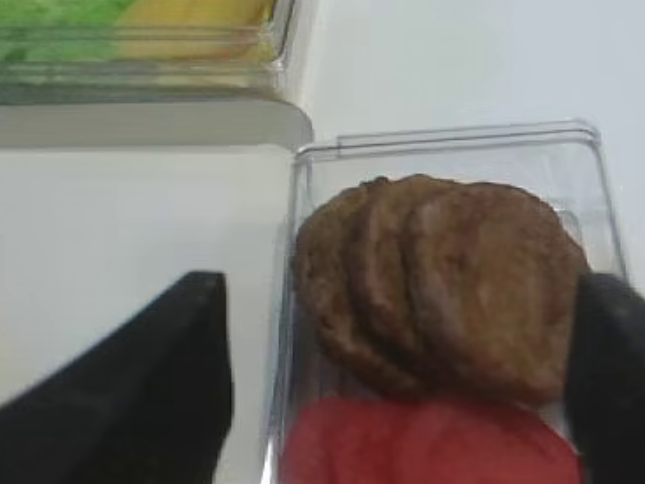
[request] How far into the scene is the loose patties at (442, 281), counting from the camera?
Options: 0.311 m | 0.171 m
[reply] 0.311 m
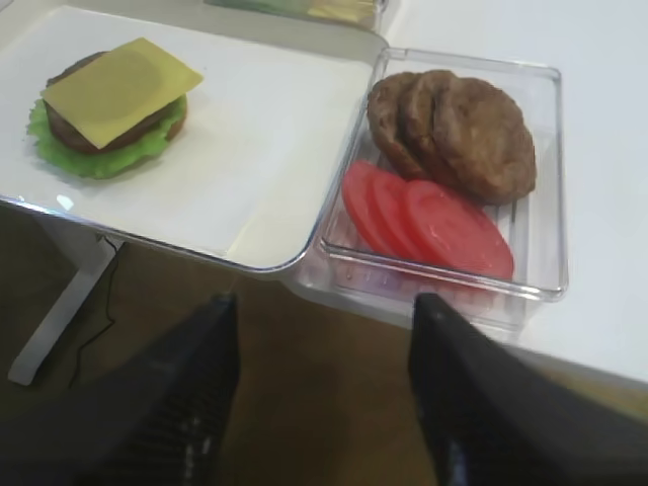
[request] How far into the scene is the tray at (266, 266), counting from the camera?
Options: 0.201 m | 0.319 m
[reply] 0.319 m
